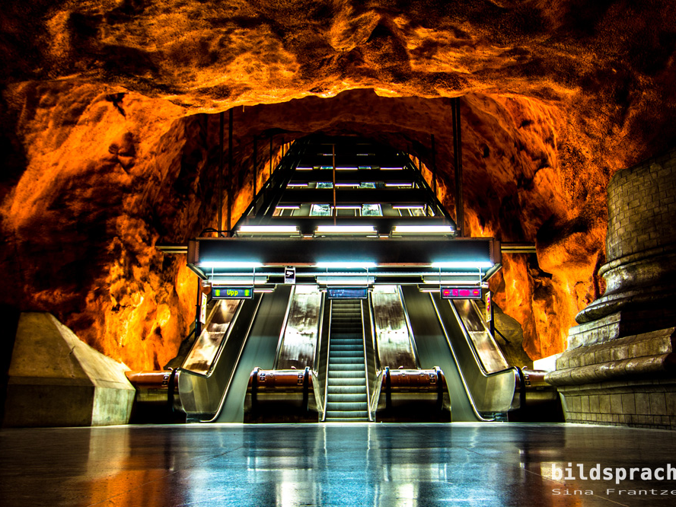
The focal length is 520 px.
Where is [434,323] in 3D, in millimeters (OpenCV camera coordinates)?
(2590, 1893, 13913)

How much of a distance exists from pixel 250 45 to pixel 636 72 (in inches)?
204

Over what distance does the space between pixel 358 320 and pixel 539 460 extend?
12.5 m

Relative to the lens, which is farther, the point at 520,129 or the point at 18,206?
the point at 520,129

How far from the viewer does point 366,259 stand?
35.9 ft

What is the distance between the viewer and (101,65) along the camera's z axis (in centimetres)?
732

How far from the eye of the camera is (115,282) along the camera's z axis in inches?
432

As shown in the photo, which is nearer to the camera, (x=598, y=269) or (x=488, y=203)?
(x=598, y=269)

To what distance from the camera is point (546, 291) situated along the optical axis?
13654mm

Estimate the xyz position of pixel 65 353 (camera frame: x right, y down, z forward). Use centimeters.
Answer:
(-470, 173, 905)

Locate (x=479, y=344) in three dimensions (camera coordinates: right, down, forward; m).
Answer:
(3.50, 2.25, 12.79)

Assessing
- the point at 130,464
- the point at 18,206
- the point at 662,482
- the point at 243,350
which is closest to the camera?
the point at 662,482

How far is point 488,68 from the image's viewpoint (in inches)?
301

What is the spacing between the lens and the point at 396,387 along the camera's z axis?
32.5 feet

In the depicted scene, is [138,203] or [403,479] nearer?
[403,479]

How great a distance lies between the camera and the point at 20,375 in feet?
27.9

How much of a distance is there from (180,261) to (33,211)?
6.26 m

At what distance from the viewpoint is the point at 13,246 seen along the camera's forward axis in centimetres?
901

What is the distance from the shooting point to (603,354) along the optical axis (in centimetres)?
706

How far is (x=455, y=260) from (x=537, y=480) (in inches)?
351

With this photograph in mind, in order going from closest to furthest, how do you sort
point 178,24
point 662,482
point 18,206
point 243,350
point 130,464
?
point 662,482
point 130,464
point 178,24
point 18,206
point 243,350

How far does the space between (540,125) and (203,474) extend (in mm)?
9131

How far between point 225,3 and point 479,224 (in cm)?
1171
